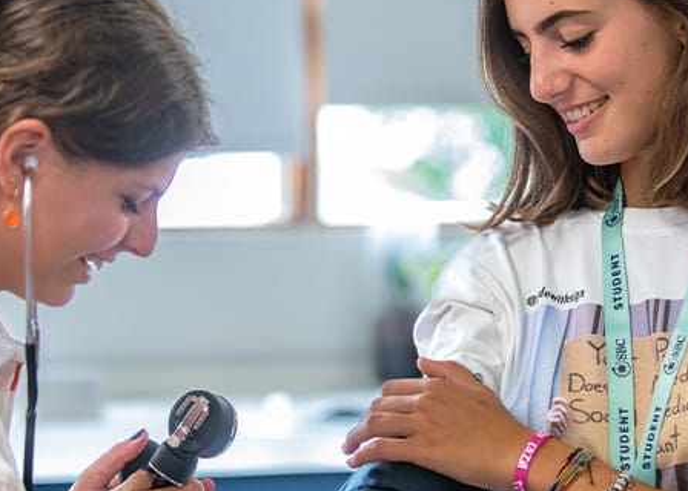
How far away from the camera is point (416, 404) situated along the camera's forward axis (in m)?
1.44

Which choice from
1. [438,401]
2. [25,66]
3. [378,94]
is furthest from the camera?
[378,94]

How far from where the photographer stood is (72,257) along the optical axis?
1262mm

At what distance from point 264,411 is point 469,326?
7.07 ft

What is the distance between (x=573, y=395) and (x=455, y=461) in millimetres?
163

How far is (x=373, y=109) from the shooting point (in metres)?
3.99

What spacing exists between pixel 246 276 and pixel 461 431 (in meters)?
2.51

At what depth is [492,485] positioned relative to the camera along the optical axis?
138cm

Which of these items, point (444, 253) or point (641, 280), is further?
point (444, 253)

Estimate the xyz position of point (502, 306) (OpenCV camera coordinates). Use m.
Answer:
(0.19, 0.07, 1.54)

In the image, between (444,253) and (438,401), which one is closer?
(438,401)

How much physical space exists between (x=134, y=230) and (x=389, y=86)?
2.51 m

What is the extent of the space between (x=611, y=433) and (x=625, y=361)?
0.27 feet

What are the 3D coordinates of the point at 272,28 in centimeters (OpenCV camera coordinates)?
(-21, -64, 371)

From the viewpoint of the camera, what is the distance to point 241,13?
369 cm

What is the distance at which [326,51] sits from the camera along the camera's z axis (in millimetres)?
3727

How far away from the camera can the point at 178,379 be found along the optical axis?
3.82 meters

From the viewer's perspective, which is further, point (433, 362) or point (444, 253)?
point (444, 253)

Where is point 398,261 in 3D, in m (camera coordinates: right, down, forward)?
(0.17, 0.05, 3.90)

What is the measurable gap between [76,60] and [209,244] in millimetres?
2625

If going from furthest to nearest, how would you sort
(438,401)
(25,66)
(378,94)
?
(378,94), (438,401), (25,66)

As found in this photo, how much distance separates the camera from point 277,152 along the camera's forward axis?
374 cm

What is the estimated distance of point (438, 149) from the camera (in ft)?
13.2
